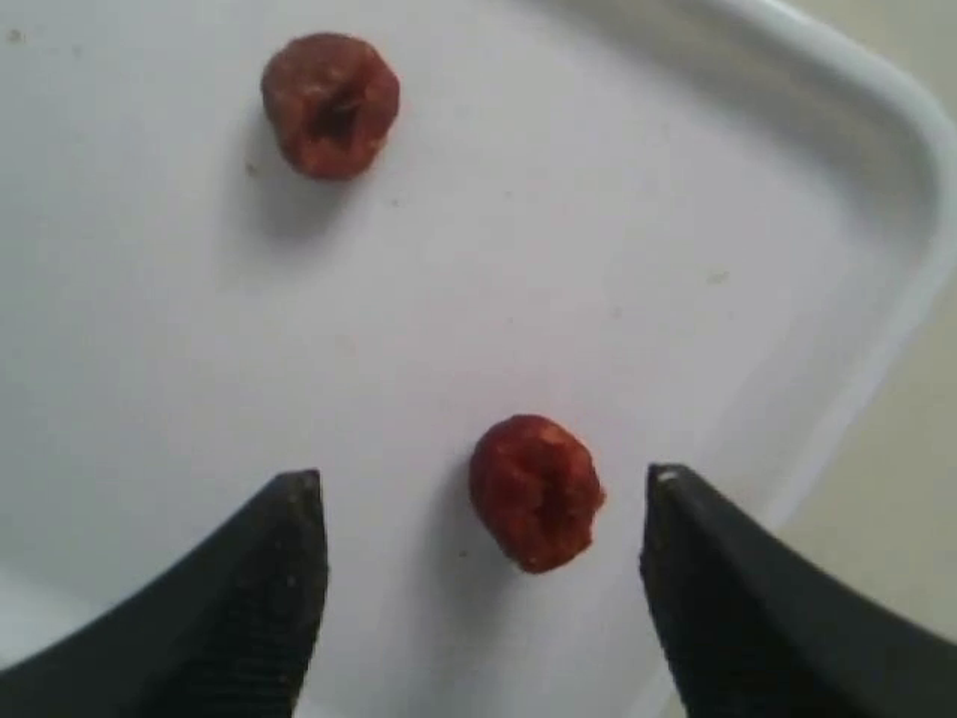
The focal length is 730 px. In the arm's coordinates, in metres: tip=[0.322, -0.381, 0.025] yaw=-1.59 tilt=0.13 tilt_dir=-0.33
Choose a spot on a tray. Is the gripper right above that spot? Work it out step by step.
Tray: at (896, 142)
Going straight down, the gripper lands at: (479, 460)
Gap right in the picture ≈ 0.082 m
Gap up in the picture ≈ 0.061 m
Picture right, in the arm's axes = (cos(yaw), sin(yaw)) = (cos(-1.59), sin(-1.59)) = (-0.019, -1.000)
Picture up, in the arm's axes = (-sin(yaw), cos(yaw)) = (1.000, -0.019)
Move = gap right * picture right + gap up * picture up = 0.082 * (-0.019, -1.000) + 0.061 * (1.000, -0.019) = (0.059, -0.083) m
Target = tip + move = (0.322, -0.381) + (0.059, -0.083) = (0.381, -0.464) m
Distance to move = sqrt(0.059^2 + (-0.083)^2) = 0.102 m
Lined up (within 0.02 m)? 0.102 >= 0.02, so no
